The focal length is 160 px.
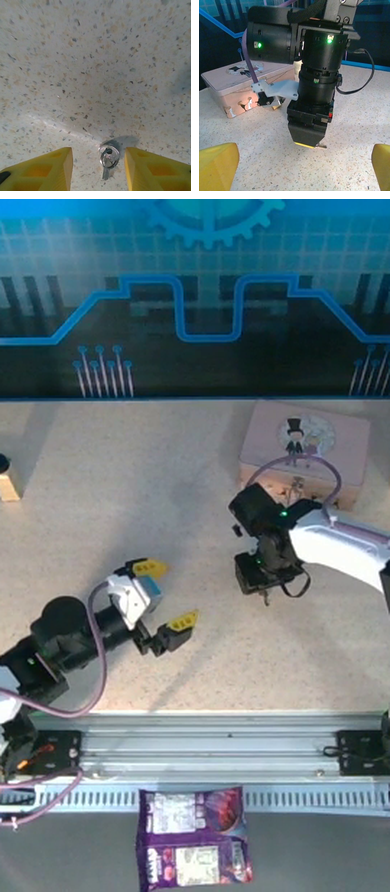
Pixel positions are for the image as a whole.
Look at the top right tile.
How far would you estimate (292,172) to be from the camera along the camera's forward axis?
273 millimetres

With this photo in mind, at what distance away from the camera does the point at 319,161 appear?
0.285m

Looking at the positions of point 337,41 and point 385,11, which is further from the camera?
point 385,11

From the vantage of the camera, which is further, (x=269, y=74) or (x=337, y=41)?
(x=269, y=74)

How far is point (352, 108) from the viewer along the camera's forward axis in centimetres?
41.0

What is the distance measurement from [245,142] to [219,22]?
50.2 cm

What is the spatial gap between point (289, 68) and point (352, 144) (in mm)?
287

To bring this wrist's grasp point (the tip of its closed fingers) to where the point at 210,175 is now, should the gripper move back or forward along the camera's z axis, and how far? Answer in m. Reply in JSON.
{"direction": "back", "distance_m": 0.023}

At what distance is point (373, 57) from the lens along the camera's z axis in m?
0.658

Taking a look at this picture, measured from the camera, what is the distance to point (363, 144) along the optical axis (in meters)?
0.305

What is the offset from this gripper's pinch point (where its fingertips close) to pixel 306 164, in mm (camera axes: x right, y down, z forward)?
(16, 93, 190)

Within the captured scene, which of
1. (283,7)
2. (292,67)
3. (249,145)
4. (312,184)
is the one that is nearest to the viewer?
(283,7)

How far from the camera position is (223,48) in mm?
644

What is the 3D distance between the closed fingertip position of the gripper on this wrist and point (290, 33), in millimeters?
141

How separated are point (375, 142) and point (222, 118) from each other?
38.2cm

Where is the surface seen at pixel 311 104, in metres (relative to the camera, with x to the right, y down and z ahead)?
(0.024, 0.014, 0.228)

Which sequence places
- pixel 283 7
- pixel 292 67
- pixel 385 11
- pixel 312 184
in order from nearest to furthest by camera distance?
pixel 283 7, pixel 312 184, pixel 292 67, pixel 385 11

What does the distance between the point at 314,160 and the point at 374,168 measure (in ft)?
0.711

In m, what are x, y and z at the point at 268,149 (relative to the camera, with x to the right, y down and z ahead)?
(-0.053, 0.111, 0.323)

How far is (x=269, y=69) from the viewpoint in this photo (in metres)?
0.469

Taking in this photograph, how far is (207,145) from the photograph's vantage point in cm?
34.8

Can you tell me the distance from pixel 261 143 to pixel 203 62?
1.436ft

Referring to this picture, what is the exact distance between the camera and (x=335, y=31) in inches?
6.85

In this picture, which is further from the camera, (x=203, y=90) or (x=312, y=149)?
(x=203, y=90)

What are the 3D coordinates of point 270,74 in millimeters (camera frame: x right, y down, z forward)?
(-69, -60, 448)

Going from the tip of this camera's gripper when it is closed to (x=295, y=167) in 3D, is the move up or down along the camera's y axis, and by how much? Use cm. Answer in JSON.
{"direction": "down", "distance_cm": 9.7}

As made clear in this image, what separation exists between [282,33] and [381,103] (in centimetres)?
35.4
